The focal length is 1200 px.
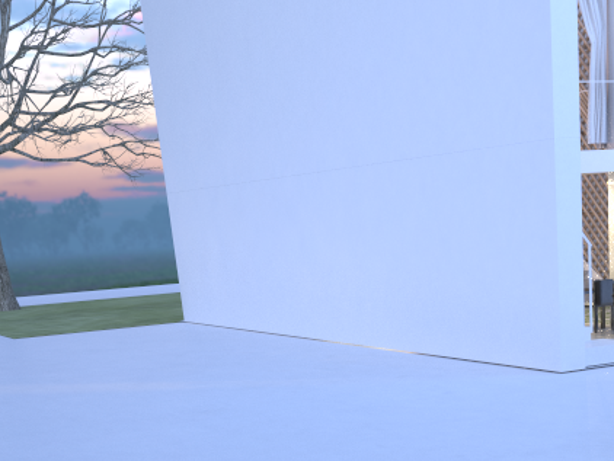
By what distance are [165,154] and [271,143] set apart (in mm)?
3061

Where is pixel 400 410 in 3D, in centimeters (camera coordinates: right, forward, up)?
(50, 673, -94)

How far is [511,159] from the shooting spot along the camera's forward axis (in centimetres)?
818

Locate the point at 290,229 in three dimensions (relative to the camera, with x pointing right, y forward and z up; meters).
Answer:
(-0.15, 11.59, -0.01)

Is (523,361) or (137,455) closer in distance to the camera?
(137,455)

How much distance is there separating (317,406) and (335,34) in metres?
4.03

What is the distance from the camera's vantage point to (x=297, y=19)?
1102 centimetres

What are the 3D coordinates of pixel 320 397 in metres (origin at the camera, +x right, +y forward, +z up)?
(0.06, 7.51, -0.97)

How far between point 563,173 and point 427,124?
1.60 metres

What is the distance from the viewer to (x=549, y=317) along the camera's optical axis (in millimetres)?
7852

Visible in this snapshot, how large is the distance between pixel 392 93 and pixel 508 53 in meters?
1.58

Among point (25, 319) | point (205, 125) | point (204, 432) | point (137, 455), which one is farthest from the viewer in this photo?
point (25, 319)

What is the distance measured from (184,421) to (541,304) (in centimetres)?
247

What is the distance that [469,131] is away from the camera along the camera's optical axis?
28.4 ft

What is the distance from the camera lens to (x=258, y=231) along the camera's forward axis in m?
12.3

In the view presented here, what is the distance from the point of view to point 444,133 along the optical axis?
29.3ft

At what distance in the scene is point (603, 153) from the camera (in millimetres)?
10173

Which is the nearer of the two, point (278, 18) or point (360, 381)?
point (360, 381)

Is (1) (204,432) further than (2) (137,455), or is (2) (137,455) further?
(1) (204,432)

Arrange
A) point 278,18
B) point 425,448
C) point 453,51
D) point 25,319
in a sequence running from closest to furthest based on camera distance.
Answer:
point 425,448 → point 453,51 → point 278,18 → point 25,319

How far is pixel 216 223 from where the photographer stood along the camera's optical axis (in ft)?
43.8

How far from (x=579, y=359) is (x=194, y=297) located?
281 inches

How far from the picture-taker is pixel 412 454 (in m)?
5.41
